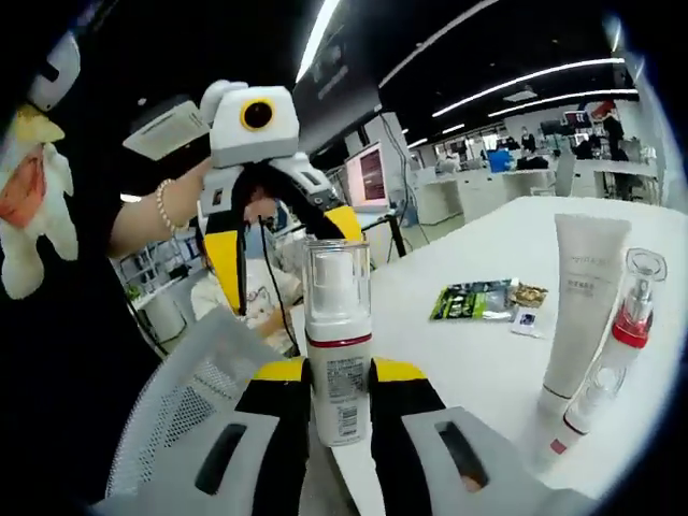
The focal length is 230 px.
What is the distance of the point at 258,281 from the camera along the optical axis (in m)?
0.906

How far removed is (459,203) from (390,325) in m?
3.712

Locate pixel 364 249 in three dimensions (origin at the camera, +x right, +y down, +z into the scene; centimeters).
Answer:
(1.0, -0.4, 9.7)

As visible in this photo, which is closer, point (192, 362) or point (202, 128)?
point (192, 362)

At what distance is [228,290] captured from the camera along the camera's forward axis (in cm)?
10.7

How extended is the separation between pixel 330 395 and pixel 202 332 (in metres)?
0.224

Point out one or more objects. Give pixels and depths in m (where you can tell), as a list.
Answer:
- upright tube (578, 296)
- white pump bottle (338, 371): 0.093 m

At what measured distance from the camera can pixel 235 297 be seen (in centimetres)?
10.6

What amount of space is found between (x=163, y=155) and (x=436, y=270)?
11.334 feet

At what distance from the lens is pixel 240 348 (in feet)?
0.899

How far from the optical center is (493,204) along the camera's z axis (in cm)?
219.8

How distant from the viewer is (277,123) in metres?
0.156

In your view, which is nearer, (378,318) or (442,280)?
(378,318)

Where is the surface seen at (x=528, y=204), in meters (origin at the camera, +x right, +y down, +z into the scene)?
(0.801, -0.231, 0.707)

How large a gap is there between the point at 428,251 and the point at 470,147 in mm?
5395

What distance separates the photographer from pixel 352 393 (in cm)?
9.6

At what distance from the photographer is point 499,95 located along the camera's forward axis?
331.6 centimetres

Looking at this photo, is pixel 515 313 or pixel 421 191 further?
pixel 421 191
